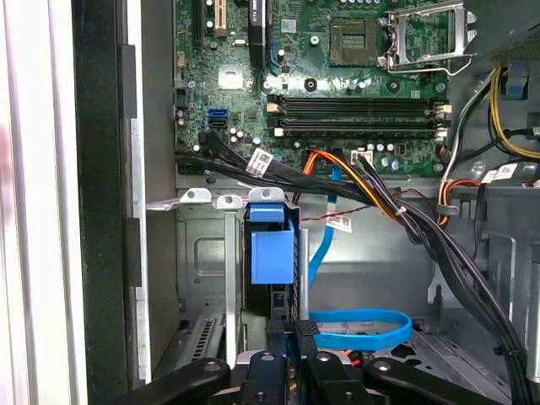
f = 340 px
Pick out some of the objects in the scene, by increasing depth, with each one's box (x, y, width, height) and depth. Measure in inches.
- blue plastic drive caddy: [249, 203, 47, 81], 6.5 in
- black cable bundle: [177, 132, 360, 273], 8.4 in
- yellow cable: [490, 68, 50, 91], 11.0 in
- metal CPU socket bracket: [378, 0, 99, 76], 11.6 in
- green motherboard: [175, 0, 276, 177], 11.8 in

